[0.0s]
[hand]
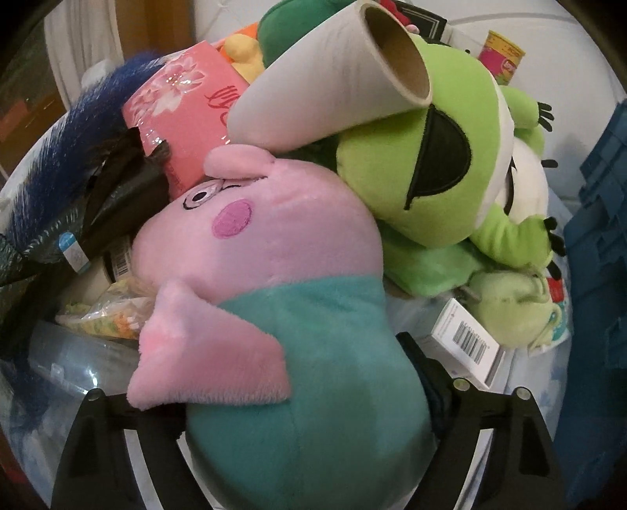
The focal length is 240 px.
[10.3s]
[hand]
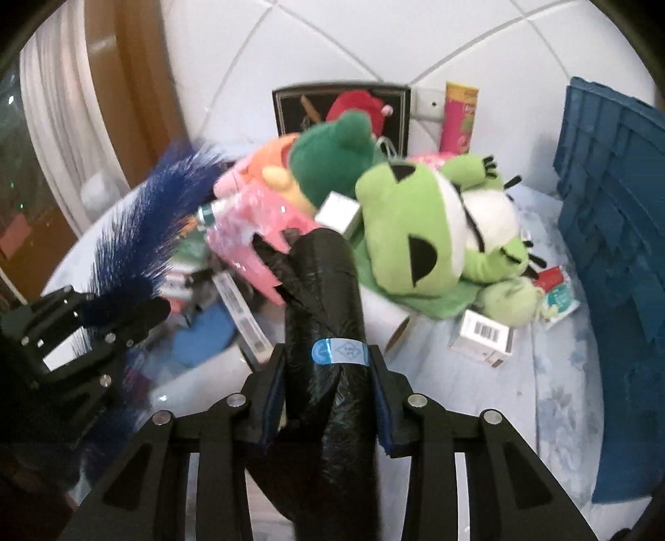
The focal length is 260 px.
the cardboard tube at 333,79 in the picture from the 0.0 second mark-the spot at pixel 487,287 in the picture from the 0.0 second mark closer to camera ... the cardboard tube at 333,79 in the picture from the 0.0 second mark
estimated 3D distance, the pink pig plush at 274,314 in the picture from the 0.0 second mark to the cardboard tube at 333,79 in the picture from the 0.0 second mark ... 8.5 cm
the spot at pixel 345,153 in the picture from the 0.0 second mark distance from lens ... 9.9 cm
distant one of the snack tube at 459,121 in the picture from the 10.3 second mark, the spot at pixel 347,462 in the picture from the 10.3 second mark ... the snack tube at 459,121 in the picture from the 10.3 second mark
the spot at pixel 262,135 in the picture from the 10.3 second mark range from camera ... 60.6 cm
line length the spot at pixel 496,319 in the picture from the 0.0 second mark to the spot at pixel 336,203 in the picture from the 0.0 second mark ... 11.5 cm
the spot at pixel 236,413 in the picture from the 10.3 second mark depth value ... 7.0 cm
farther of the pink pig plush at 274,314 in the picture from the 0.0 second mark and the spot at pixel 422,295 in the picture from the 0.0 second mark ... the spot at pixel 422,295 in the picture from the 0.0 second mark
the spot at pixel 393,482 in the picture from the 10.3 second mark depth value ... 18.5 cm
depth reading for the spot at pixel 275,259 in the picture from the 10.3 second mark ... 13.2 cm
